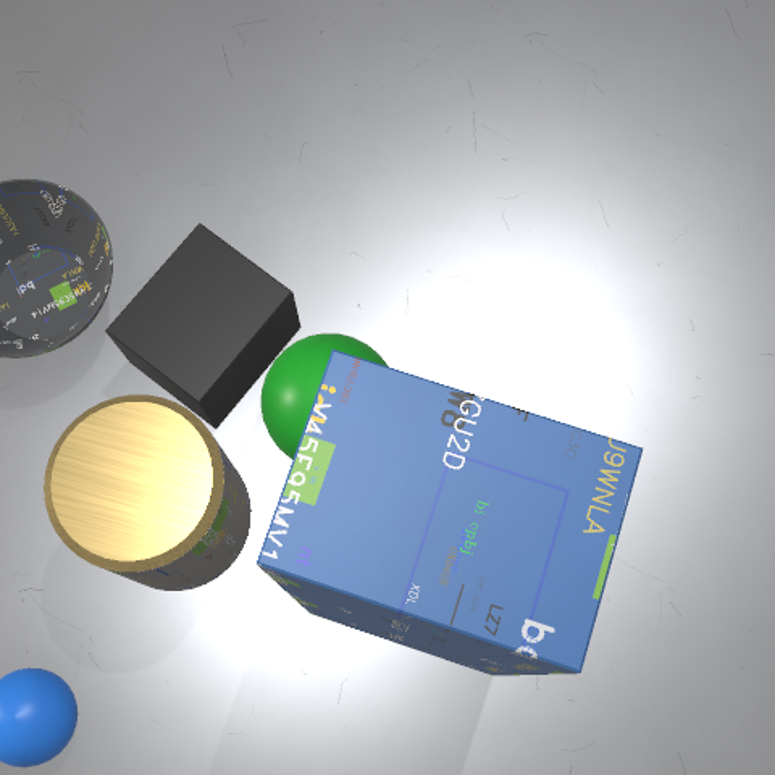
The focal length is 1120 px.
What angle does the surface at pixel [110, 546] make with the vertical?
90°
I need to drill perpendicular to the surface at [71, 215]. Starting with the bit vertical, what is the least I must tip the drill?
65°
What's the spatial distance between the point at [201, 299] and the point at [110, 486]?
11.5 centimetres
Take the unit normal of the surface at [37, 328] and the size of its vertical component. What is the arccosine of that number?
0°
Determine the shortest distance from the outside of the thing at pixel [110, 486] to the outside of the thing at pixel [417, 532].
4.1 centimetres
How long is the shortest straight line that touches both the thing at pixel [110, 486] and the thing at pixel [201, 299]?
1.1 centimetres
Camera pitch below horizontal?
75°
